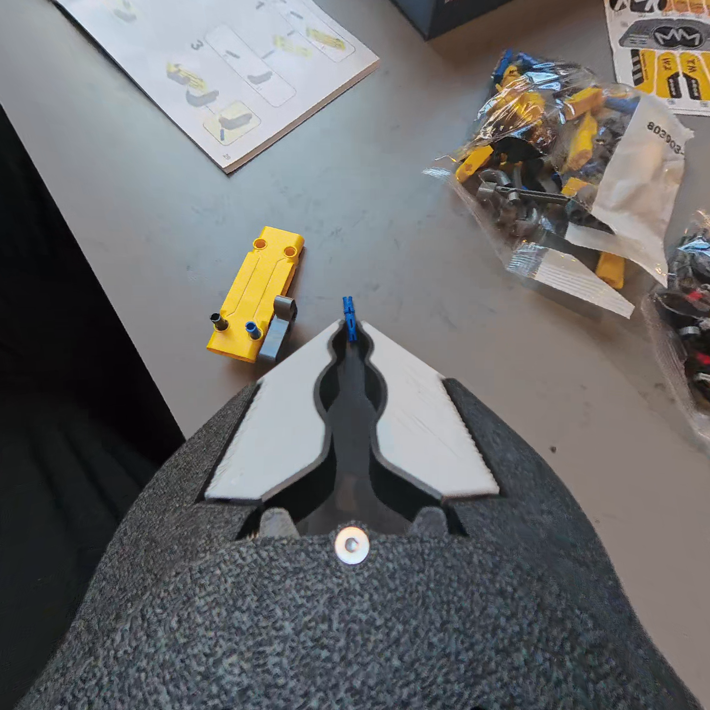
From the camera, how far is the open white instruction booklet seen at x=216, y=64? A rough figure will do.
0.19 m
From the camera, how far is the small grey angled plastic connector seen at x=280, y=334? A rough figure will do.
0.14 m
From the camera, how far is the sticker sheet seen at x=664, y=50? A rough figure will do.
0.20 m
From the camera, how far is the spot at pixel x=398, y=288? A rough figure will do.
0.16 m
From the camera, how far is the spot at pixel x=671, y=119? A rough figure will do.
0.15 m
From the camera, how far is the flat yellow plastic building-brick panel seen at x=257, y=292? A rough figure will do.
0.15 m
